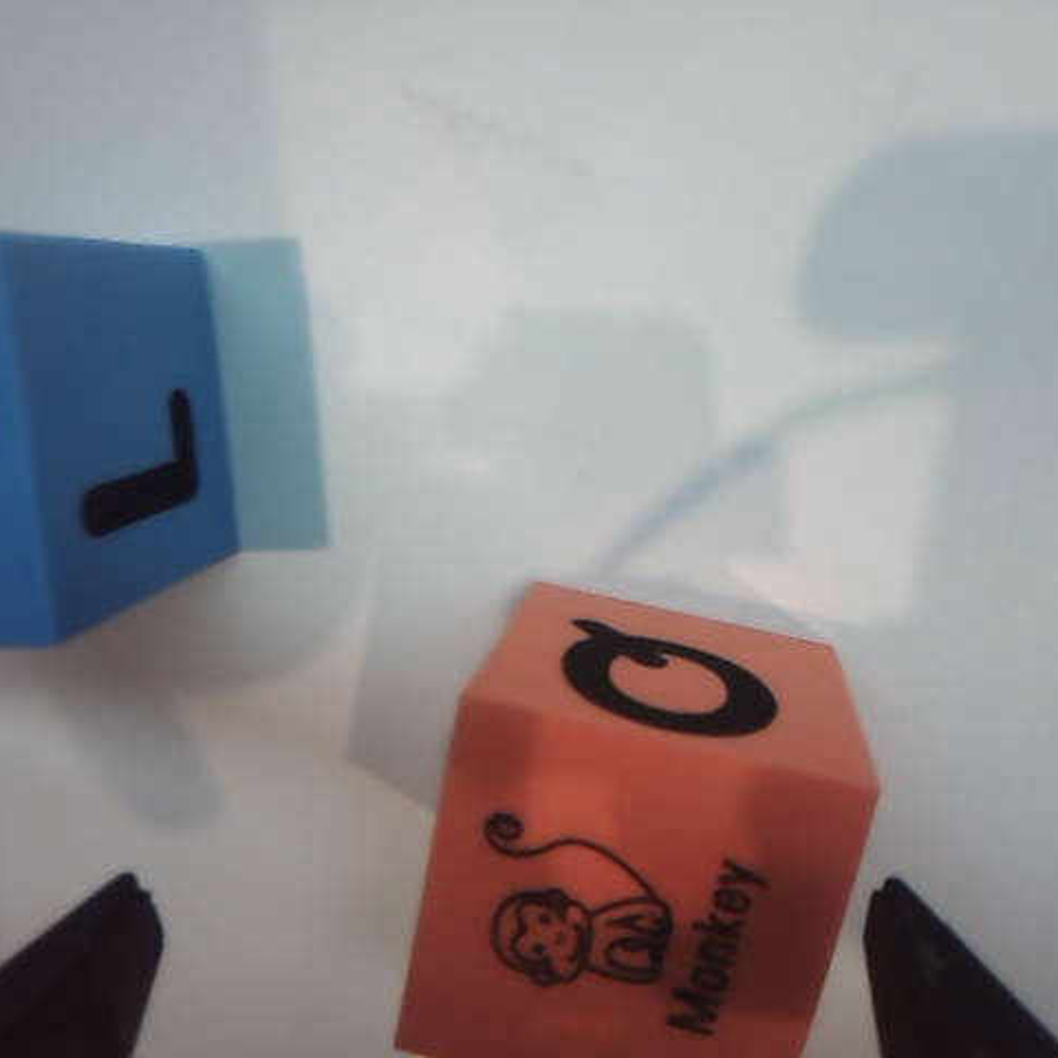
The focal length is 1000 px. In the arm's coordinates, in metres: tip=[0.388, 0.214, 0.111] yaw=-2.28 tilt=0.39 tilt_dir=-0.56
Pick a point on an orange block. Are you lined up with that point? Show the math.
Orange block: pixel (640, 849)
Going straight down, the gripper lands at: (548, 805)
Offset right in the picture ≈ 0.011 m
Offset up in the picture ≈ -0.005 m
Picture right, in the arm's axes = (cos(yaw), sin(yaw)) = (cos(-2.28), sin(-2.28)) = (-0.651, -0.759)
Picture up, in the arm's axes = (-sin(yaw), cos(yaw)) = (0.759, -0.651)
Move = offset right × picture right + offset up × picture up = 0.011 × (-0.651, -0.759) + (-0.005) × (0.759, -0.651) = (-0.011, -0.005) m
Goal = tip + move = (0.388, 0.214) + (-0.011, -0.005) = (0.377, 0.209) m
Length of the move = √((-0.011)² + (-0.005)²) = 0.012 m
Lined up (within 0.02 m)? 0.012 < 0.02, so yes
